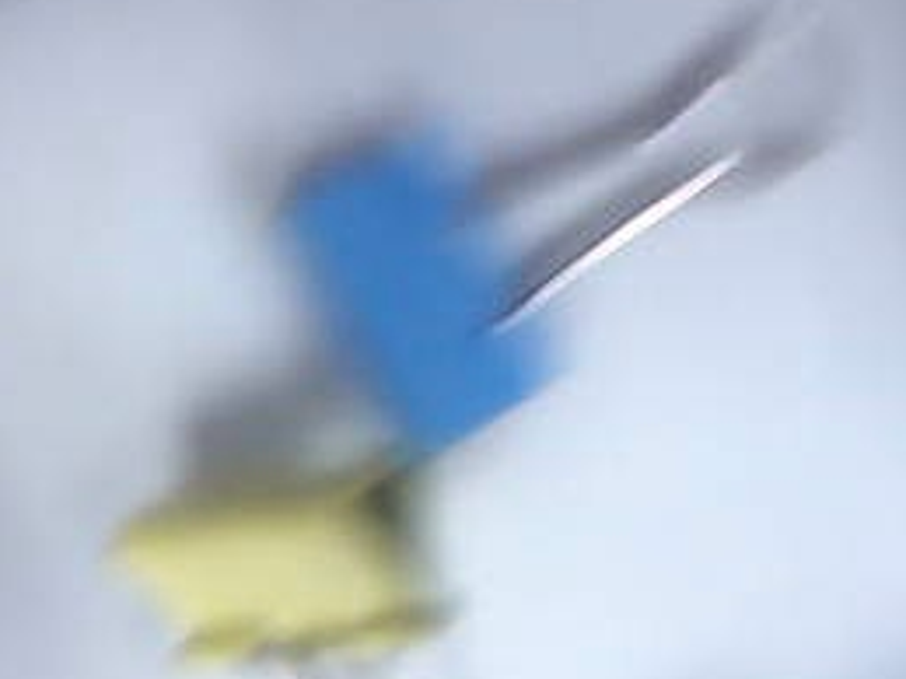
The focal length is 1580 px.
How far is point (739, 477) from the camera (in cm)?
14.4
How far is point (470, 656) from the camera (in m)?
0.144
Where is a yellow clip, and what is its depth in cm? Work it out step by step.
Position in the image: (302, 565)
Endpoints: (150, 591), (413, 554)
Apparent size = √((413 − 150)² + (591 − 554)²) = 266 px
Real size ≈ 2.2 cm
Distance = focal length × real size ÷ apparent size = 1580 × 2.2 ÷ 266 = 13.1 cm
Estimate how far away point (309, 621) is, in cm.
12.8
